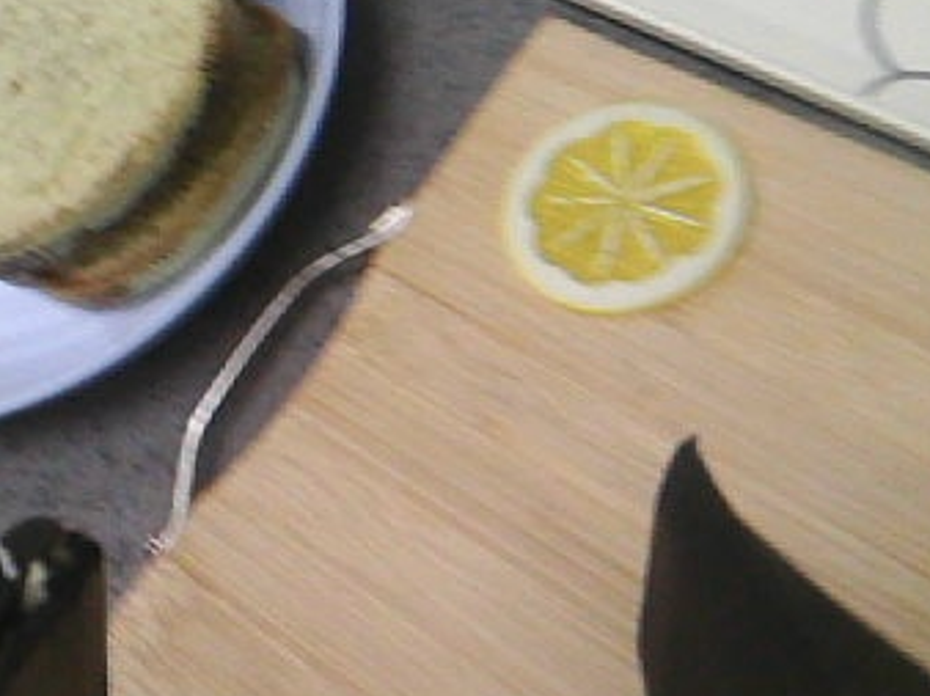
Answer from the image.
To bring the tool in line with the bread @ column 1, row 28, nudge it left.
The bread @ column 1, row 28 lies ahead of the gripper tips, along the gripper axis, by 26.2 cm.
